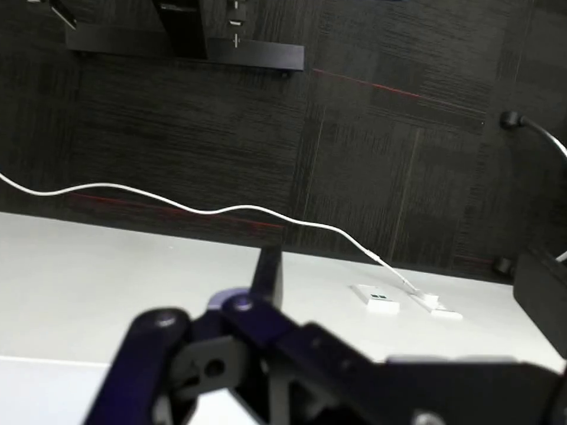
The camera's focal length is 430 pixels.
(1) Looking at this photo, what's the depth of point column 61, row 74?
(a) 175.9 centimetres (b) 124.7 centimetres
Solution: b
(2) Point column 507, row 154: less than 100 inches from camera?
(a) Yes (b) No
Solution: a
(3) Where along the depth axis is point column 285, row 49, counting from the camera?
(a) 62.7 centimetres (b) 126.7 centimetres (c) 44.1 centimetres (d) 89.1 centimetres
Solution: b
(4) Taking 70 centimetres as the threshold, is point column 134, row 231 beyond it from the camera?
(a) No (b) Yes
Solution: b
